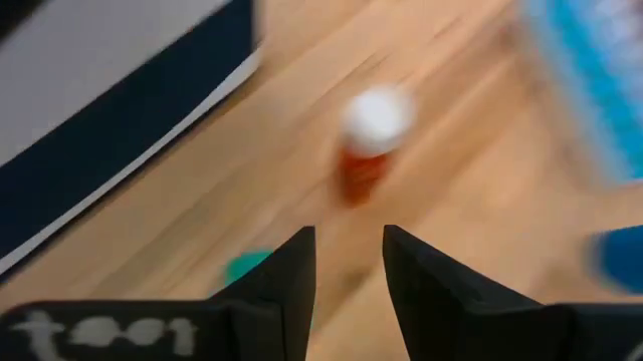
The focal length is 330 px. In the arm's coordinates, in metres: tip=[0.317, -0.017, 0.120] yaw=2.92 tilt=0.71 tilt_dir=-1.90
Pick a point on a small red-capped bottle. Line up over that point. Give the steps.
Small red-capped bottle: at (371, 135)
Going straight down, the gripper lands at: (321, 273)
Error right in the picture ~ 0.015 m
Error up in the picture ~ 0.056 m
Picture right, in the arm's axes = (cos(yaw), sin(yaw)) = (cos(2.92), sin(2.92)) = (-0.976, 0.220)
Picture up, in the arm's axes = (-sin(yaw), cos(yaw)) = (-0.220, -0.976)
Move = error right * picture right + error up * picture up = 0.015 * (-0.976, 0.220) + 0.056 * (-0.220, -0.976) = (-0.027, -0.051) m
Target = tip + move = (0.317, -0.017) + (-0.027, -0.051) = (0.290, -0.068) m
Distance to move = sqrt((-0.027)**2 + (-0.051)**2) = 0.058 m
Lined up before moving (within 0.02 m)? 0.058 >= 0.02, so no
